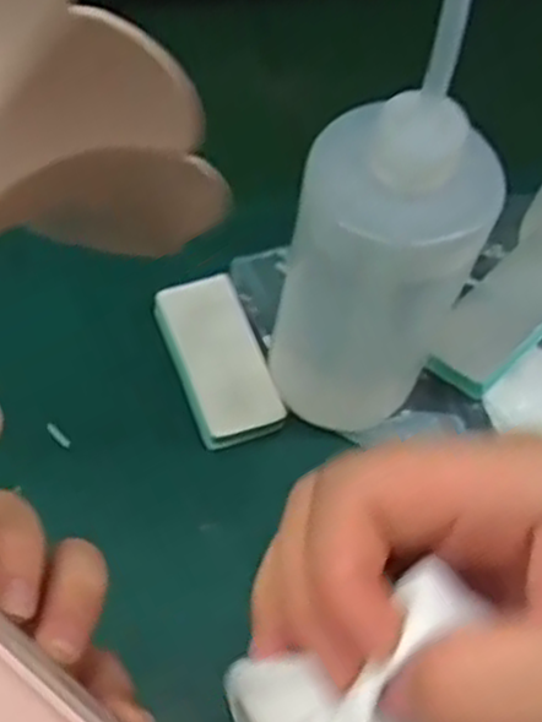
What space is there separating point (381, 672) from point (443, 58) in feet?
0.719

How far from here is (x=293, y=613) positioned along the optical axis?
0.223m

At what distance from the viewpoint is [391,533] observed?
0.680 ft

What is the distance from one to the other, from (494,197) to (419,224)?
0.030 metres

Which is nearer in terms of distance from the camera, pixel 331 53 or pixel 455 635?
pixel 455 635

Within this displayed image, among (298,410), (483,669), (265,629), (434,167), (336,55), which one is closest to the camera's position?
(483,669)

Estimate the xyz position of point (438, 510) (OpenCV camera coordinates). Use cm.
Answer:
(3.7, 3.3, 20.4)

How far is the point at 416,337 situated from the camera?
44.4 cm

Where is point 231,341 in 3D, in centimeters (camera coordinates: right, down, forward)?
(-2.1, -0.8, 47.5)

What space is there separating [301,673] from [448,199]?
21.6 cm

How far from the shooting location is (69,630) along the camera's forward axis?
0.823 feet

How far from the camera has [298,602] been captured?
222 millimetres

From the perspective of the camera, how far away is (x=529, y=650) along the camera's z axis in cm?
20.1

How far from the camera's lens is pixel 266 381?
18.44 inches

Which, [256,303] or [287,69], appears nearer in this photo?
[256,303]

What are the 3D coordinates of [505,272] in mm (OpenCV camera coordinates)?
(117, -41, 494)

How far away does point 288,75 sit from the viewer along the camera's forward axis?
0.631 meters

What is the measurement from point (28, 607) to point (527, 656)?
0.441 feet

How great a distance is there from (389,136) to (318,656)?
0.211m

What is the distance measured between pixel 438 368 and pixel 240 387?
0.327ft

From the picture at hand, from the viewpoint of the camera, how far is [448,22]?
336mm

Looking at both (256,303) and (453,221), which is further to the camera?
(256,303)

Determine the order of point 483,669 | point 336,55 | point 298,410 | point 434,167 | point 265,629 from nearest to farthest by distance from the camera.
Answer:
point 483,669, point 265,629, point 434,167, point 298,410, point 336,55
